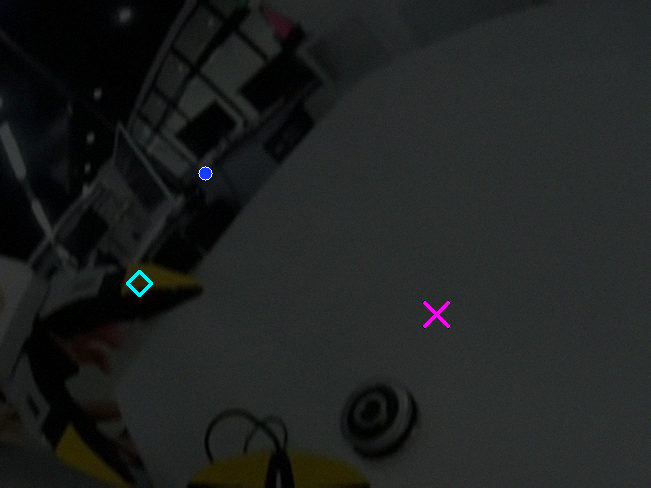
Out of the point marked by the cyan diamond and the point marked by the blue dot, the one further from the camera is the point marked by the blue dot.
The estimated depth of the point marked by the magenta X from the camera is 20.3 centimeters.
